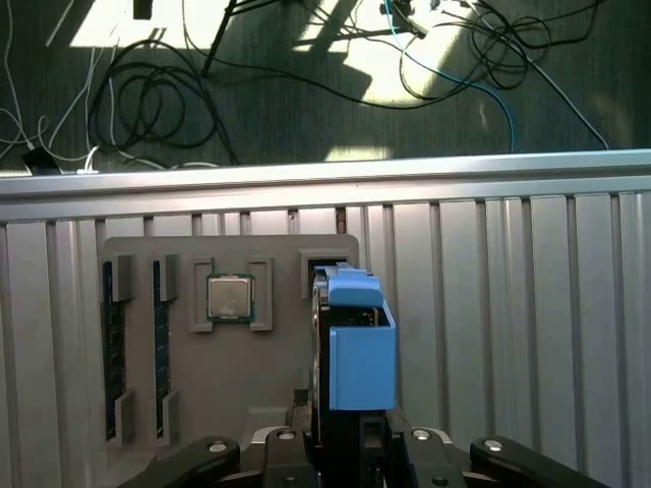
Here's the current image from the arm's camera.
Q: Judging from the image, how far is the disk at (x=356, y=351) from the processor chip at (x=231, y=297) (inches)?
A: 8.7 inches
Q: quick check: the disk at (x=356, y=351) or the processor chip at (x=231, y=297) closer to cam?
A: The disk
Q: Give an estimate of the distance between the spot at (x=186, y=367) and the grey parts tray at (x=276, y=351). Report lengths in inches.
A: 2.9 inches
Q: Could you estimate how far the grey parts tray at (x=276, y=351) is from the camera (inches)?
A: 12.9 inches
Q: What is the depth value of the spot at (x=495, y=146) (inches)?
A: 46.9 inches
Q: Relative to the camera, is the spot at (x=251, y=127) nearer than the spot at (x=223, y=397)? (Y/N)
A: N
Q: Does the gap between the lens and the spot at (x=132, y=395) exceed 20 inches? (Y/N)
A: N
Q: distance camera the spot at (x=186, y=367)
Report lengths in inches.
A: 12.8 inches
